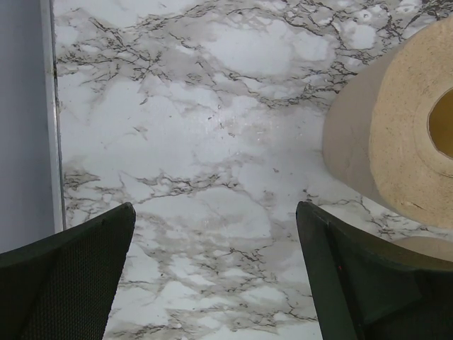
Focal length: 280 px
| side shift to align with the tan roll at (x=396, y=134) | Right: 9.7 cm. |
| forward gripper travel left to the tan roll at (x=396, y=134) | 2.8 cm. |
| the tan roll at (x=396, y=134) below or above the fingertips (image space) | Above. |
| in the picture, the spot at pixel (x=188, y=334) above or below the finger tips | Below. |
